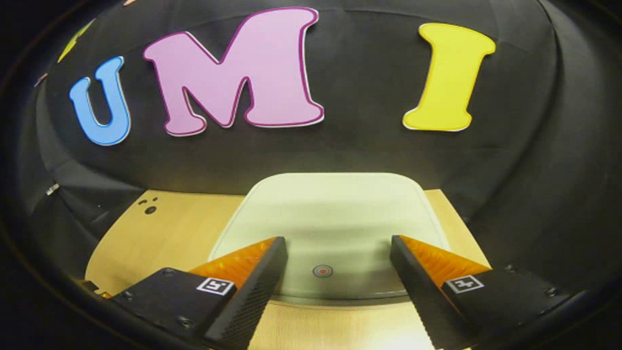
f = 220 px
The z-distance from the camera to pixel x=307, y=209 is 0.237 metres.
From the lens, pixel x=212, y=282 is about 0.080 metres away.
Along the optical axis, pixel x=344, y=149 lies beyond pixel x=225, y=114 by 0.074 metres.
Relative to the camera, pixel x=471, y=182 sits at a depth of 0.564 metres.
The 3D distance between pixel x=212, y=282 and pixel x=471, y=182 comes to 0.750 metres.
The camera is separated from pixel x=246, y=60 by 0.316 metres.
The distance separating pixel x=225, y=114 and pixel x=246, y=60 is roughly 0.138 metres.
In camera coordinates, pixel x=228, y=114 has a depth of 0.409 metres.
